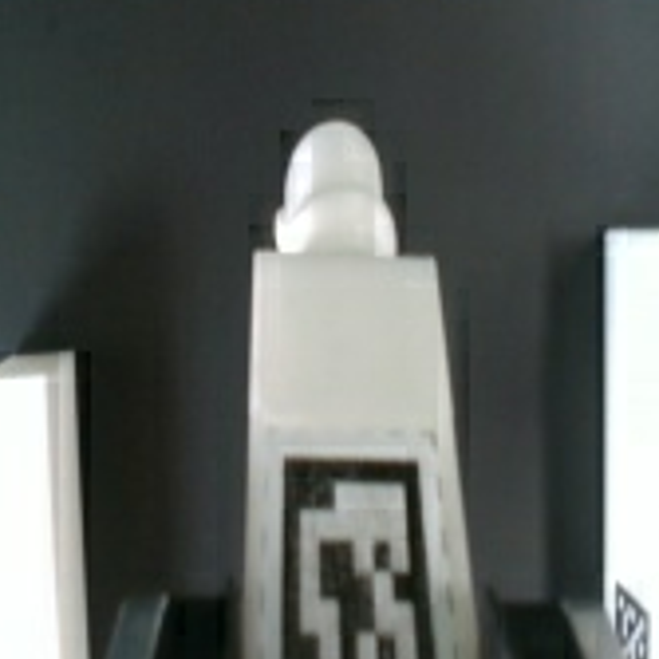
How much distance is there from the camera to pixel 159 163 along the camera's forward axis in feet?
0.693

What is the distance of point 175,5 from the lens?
209 millimetres

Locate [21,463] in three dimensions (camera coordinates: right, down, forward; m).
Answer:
(-0.094, 0.023, 0.189)

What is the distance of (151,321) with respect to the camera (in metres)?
0.215

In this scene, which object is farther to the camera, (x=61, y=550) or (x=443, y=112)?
(x=443, y=112)

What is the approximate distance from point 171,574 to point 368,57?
0.407 ft

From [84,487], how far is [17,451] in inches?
1.20

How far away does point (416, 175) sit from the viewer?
223mm

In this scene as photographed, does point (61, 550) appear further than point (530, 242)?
No

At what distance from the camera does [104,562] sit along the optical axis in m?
0.218

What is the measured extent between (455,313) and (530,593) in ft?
0.214

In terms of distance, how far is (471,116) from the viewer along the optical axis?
0.735ft

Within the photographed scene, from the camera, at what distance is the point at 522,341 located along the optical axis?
230 millimetres

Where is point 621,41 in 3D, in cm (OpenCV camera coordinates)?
(10.6, -5.9, 22.9)

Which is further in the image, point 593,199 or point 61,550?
point 593,199

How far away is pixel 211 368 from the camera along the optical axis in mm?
218

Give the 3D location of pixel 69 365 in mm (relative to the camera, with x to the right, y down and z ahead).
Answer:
(-87, 7, 206)

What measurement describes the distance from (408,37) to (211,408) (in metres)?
0.101

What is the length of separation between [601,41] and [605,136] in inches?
0.76

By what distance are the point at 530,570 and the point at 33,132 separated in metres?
0.196

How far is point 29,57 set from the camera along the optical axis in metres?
0.205
